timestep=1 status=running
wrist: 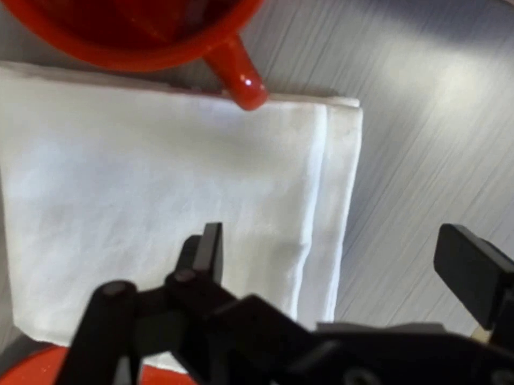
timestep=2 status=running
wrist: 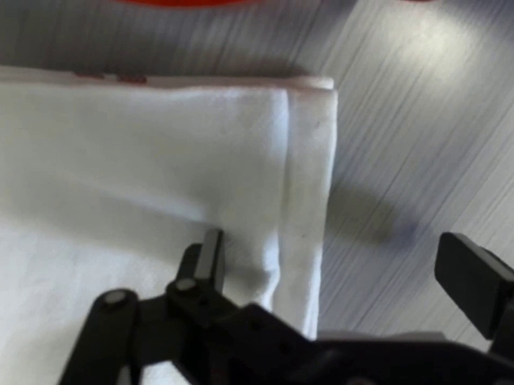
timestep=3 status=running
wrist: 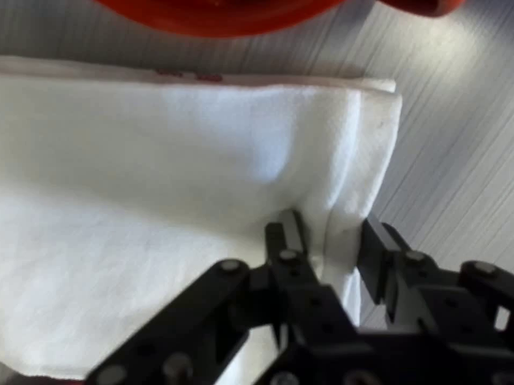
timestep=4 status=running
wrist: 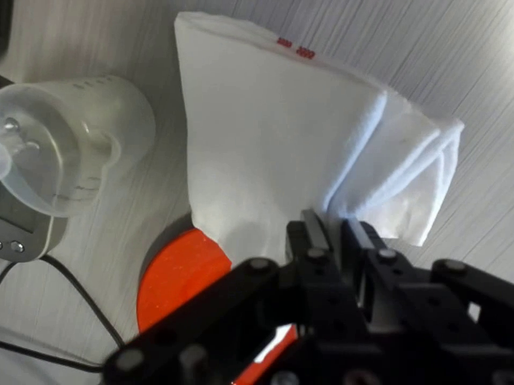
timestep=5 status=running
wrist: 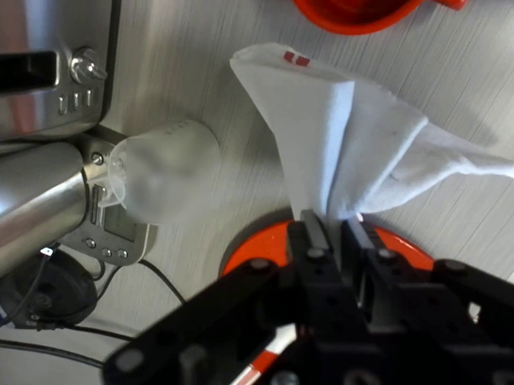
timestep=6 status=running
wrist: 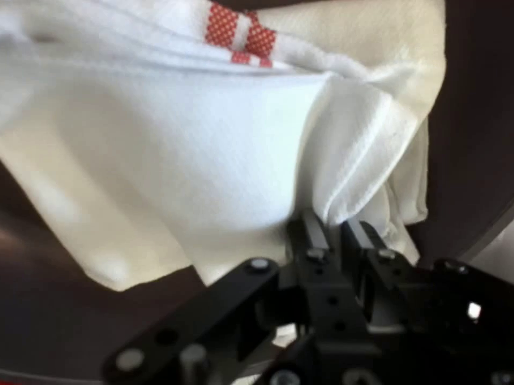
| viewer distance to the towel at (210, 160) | 5.7 in. |
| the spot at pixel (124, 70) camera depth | 5.1 in. |
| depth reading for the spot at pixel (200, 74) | 5.3 in. |
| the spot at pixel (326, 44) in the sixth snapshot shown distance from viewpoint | 5.8 in. |
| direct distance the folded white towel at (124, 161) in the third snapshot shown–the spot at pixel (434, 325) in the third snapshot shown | 4.9 in. |
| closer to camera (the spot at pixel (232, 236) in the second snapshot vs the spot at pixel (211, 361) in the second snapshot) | The spot at pixel (211, 361) in the second snapshot. |
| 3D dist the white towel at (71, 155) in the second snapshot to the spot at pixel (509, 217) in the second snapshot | 6.7 in. |
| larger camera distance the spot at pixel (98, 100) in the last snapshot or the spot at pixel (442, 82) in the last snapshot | The spot at pixel (442, 82) in the last snapshot. |
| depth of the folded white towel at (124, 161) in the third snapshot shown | 6.2 in. |
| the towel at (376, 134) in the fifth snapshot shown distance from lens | 6.1 in. |
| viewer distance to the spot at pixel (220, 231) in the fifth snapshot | 17.3 in. |
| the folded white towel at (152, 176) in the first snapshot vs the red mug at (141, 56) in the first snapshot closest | The red mug. |
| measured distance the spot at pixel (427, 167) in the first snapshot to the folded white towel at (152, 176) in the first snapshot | 5.4 in. |
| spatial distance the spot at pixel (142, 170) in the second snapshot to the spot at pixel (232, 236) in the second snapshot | 1.6 in. |
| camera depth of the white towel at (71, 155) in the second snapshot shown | 5.5 in. |
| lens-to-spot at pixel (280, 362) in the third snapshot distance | 3.5 in. |
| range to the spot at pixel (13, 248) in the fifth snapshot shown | 14.2 in. |
